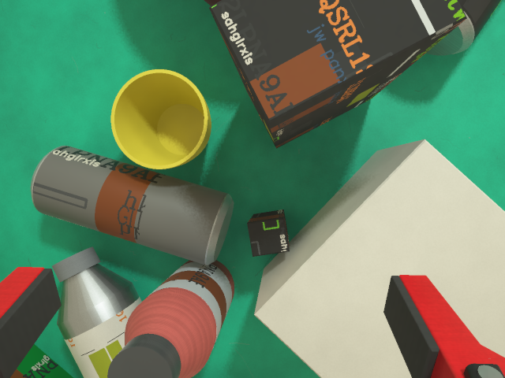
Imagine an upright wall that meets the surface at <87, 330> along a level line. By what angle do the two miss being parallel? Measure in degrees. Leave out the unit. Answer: 82
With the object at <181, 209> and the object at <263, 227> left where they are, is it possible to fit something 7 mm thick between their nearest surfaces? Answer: yes
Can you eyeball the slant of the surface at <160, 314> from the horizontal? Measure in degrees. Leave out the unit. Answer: 65
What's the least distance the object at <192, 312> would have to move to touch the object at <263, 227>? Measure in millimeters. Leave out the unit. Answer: 33
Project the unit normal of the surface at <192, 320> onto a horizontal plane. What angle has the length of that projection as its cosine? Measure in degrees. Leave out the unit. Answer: 25
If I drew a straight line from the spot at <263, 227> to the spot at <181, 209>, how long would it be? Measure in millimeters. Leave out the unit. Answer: 56
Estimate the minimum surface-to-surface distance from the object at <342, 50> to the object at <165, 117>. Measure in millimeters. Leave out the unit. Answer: 26
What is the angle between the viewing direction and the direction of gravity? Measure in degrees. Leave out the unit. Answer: 6
